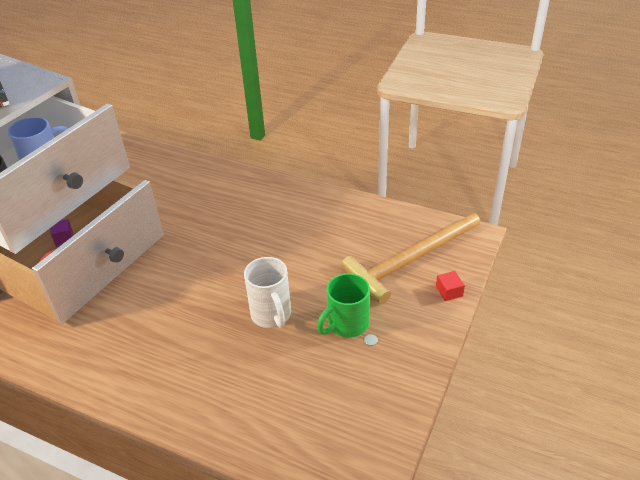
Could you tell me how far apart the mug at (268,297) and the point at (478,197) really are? 1.41 m
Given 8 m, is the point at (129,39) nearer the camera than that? yep
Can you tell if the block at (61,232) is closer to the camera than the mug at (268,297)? nope
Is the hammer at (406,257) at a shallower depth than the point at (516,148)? yep
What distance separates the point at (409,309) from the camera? 1.15 m
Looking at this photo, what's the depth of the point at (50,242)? 1.29 m
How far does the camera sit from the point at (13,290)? 1.17 m
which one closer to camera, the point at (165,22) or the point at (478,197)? the point at (478,197)
